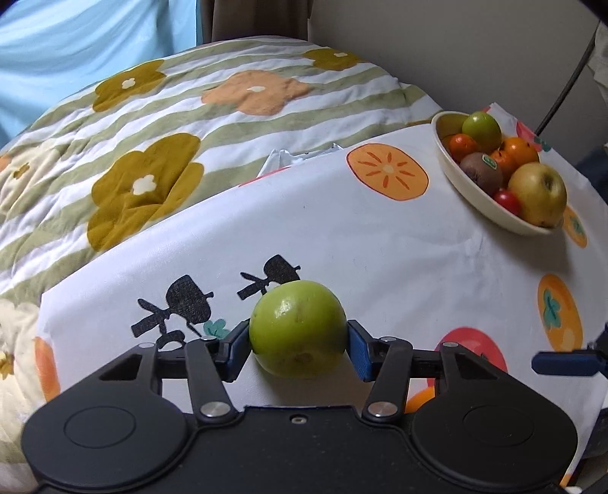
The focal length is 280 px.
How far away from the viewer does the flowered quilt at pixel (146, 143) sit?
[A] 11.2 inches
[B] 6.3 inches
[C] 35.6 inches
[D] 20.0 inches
D

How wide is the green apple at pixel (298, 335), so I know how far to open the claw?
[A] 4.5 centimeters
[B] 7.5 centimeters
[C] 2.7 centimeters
A

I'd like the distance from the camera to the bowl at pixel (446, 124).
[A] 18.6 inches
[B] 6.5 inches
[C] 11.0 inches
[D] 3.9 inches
C

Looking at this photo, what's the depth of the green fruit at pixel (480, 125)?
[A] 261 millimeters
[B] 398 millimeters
A

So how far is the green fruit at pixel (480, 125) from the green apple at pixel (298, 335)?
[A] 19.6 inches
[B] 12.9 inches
B

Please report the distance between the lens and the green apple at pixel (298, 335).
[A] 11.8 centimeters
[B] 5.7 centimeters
A

